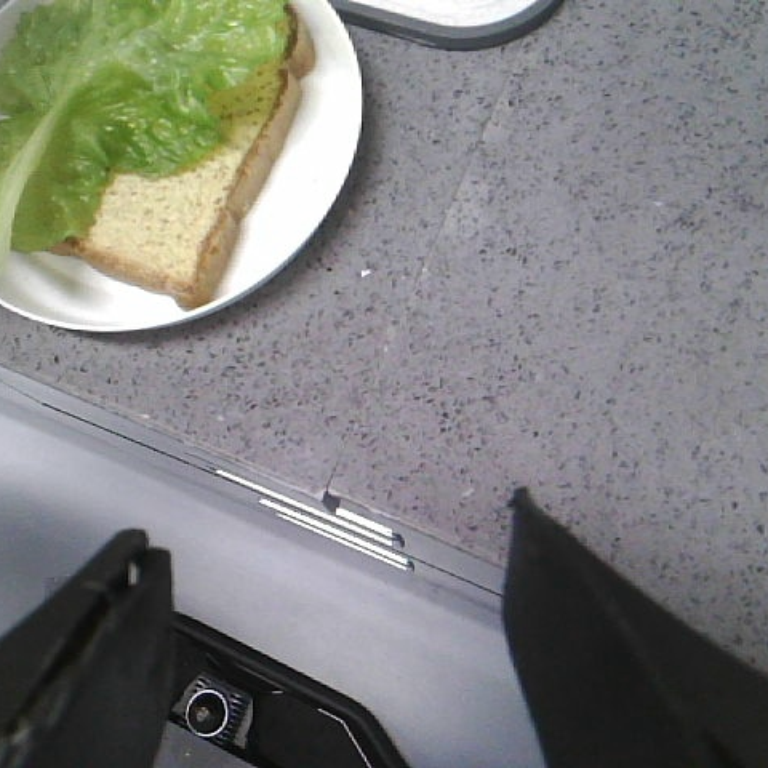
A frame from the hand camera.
Q: How far forward, along the gripper's axis, is the lettuce near 117,96 from the tips of the jaws?
A: 22.5 cm.
Q: Is the lettuce near 117,96 located at the right of the gripper, in this picture?
A: No.
Q: For the lettuce near 117,96, give the up-or-down offset from the gripper's boresight in the wrist image.
A: Up: 6.1 cm.
